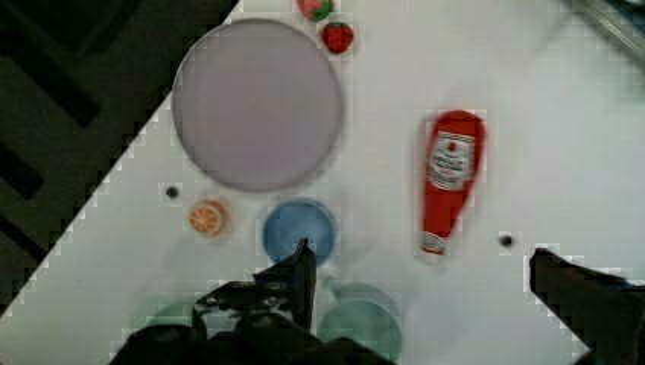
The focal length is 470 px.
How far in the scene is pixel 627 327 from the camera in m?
0.118

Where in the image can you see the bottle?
(449, 178)

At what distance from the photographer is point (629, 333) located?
0.384ft

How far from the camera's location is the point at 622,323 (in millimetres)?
120

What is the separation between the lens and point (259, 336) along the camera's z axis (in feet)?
0.319

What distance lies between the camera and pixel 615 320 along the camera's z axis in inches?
4.85

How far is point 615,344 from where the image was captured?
0.123 metres
